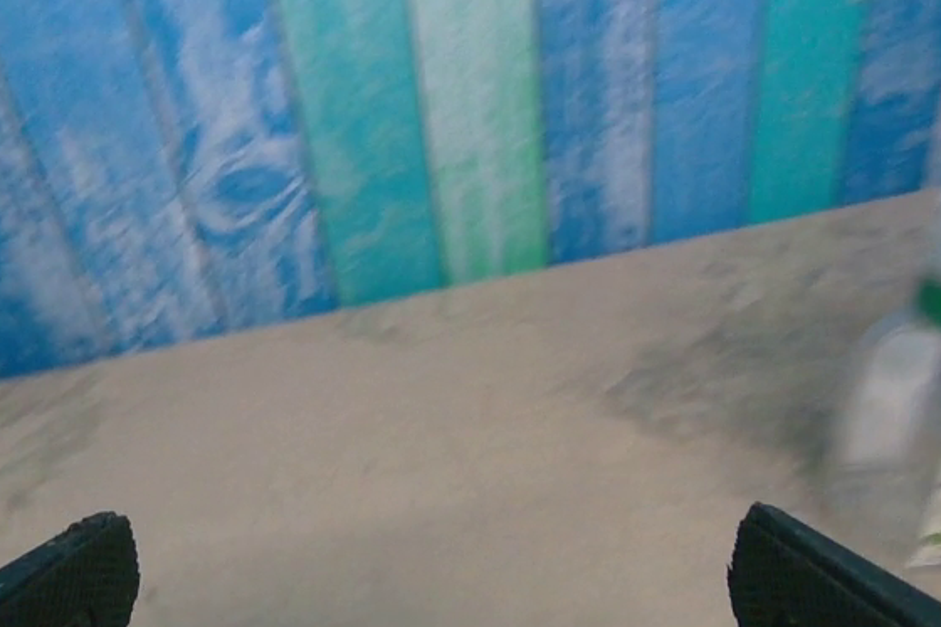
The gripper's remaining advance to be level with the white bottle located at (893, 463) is 155 mm.
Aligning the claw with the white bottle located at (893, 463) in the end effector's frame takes 202 mm right and 113 mm down.
